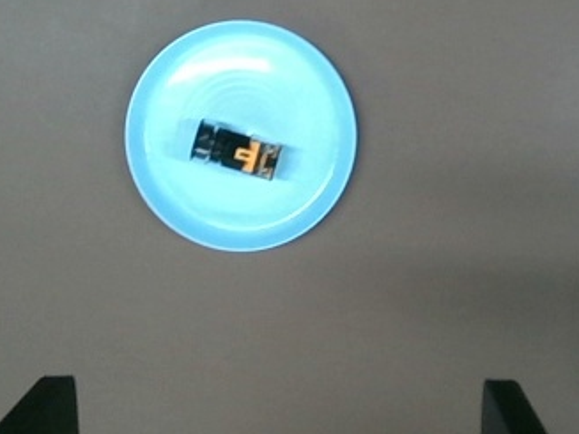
### Would you mind estimating how wide the light blue plate is?
1. 1.364 m 2. 0.704 m 3. 0.187 m 4. 0.363 m
3

